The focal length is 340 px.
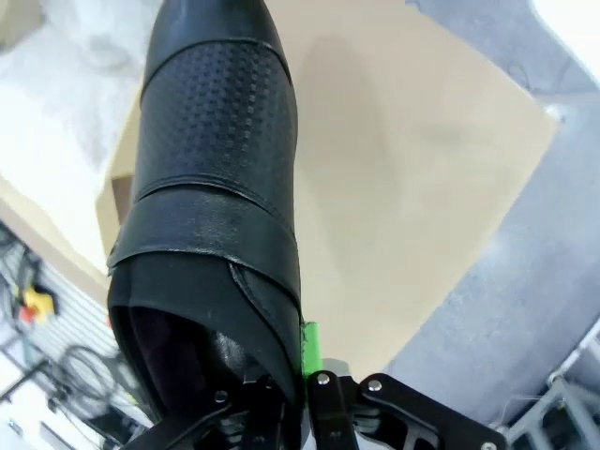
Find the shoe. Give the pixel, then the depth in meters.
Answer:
(216, 177), 0.100 meters

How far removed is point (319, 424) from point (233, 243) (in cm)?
5.4

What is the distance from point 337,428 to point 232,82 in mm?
111

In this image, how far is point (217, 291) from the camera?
0.278 feet

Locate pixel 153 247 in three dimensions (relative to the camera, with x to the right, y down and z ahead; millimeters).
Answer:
(-37, 3, 86)

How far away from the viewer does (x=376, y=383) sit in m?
0.10

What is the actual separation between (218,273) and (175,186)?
31mm

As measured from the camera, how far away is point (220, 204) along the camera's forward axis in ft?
0.32

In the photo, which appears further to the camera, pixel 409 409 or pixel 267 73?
pixel 267 73

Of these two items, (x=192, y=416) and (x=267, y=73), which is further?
(x=267, y=73)

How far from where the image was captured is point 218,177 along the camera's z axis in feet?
0.33

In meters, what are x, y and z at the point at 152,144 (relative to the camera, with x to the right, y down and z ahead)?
(-0.047, -0.031, 0.107)

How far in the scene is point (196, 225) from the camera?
9.0cm

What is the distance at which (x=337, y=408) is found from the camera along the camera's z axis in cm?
8.5

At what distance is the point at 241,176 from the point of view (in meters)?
0.10

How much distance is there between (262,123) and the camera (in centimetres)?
11.3

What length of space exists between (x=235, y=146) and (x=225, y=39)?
0.139 ft
